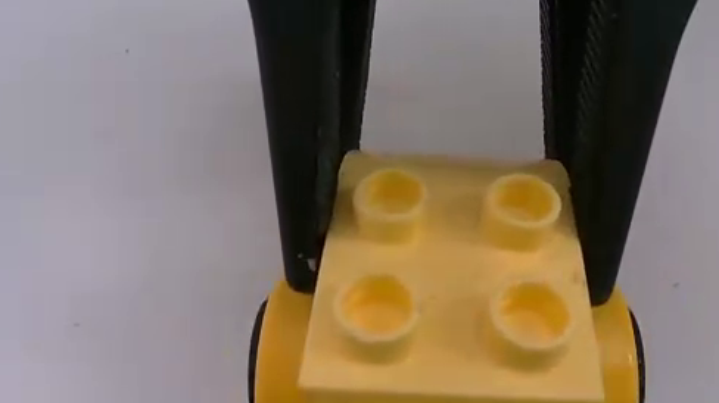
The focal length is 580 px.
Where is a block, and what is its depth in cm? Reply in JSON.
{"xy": [453, 333], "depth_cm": 6.9}
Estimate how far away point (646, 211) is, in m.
0.148
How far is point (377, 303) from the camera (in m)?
0.072
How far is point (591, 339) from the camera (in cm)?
7.1
